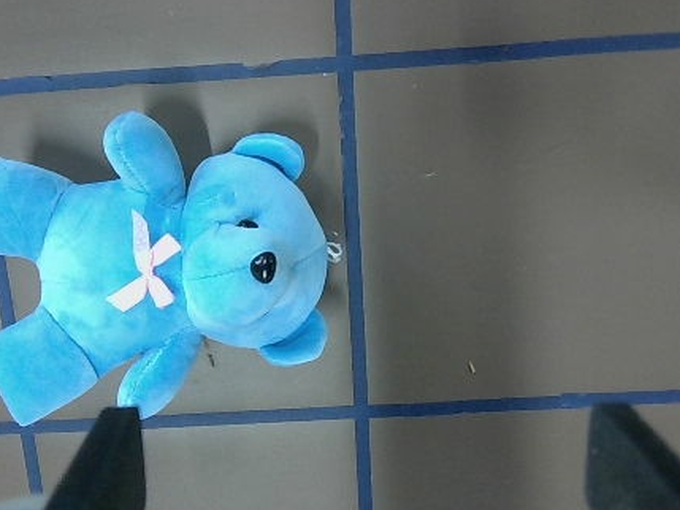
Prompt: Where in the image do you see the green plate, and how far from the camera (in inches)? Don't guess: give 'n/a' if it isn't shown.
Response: n/a

